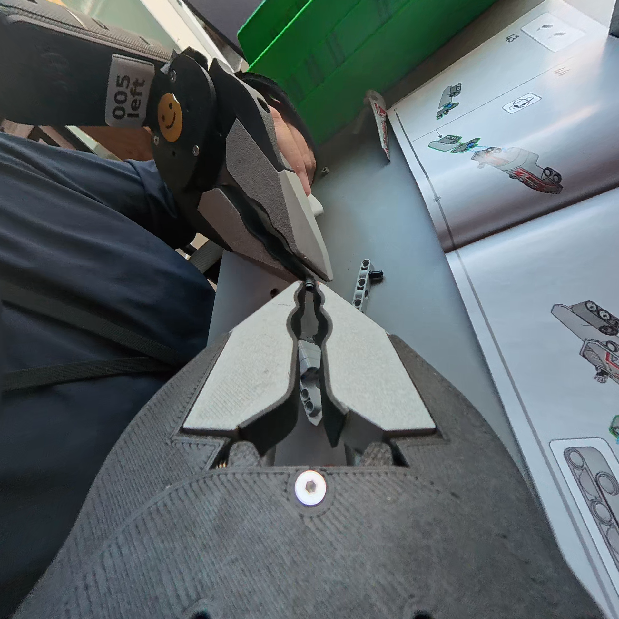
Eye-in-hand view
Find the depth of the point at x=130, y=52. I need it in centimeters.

Roughly 13.7 centimeters from the viewpoint.

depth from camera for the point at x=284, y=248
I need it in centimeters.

Its depth is about 16.2 centimeters.

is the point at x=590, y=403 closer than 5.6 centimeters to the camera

nope

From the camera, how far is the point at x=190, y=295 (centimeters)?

Estimated at 33.5 centimeters.

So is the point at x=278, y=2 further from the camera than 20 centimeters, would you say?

yep

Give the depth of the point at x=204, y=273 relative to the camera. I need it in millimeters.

It's 540 millimeters away.

